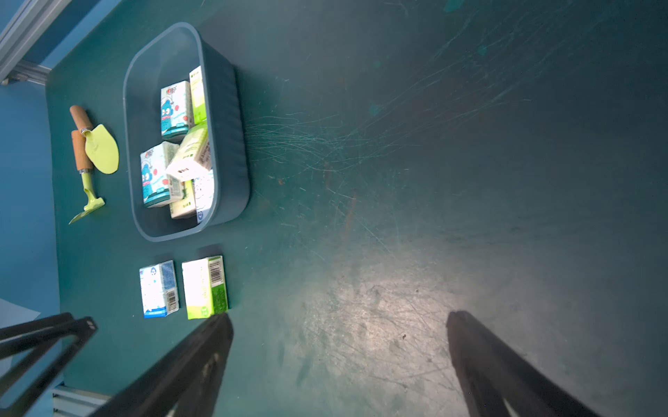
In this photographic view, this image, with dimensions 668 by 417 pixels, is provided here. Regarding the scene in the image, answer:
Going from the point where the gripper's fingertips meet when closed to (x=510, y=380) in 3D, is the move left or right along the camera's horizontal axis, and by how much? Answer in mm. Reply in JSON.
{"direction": "right", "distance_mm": 48}

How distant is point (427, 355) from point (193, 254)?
342 mm

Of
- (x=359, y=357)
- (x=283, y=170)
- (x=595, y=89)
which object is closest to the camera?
(x=595, y=89)

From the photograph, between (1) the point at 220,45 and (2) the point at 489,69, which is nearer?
(2) the point at 489,69

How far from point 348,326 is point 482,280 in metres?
0.141

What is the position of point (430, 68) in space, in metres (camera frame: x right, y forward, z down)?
(0.097, 0.234, -0.121)

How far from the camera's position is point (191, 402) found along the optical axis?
0.078 m

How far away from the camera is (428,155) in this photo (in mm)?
232

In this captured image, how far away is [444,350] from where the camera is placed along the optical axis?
22.1 cm

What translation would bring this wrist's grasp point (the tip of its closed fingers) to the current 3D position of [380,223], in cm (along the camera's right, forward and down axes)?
(5.0, 15.3, -2.6)

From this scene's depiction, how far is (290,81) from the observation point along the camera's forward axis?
300 millimetres

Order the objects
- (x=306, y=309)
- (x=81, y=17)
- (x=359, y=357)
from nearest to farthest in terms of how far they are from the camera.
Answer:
(x=359, y=357)
(x=306, y=309)
(x=81, y=17)

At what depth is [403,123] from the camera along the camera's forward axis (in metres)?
0.243

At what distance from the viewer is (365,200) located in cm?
25.6

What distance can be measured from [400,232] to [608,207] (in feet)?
0.516

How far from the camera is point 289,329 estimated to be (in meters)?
0.289

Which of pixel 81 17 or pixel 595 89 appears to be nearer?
pixel 595 89

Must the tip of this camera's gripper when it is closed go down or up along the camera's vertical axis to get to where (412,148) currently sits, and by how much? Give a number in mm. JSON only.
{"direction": "up", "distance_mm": 99}

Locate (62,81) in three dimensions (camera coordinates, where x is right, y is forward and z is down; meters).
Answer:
(-0.649, 0.559, -0.262)

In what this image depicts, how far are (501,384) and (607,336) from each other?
19.9 centimetres

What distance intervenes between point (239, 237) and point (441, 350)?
10.56 inches

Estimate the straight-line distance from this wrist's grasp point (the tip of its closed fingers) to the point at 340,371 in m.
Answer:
0.210

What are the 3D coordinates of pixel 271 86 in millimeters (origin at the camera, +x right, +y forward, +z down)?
(-82, 311, -140)

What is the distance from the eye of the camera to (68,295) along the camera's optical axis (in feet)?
1.699

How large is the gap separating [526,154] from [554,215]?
0.168ft

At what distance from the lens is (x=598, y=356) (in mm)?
179
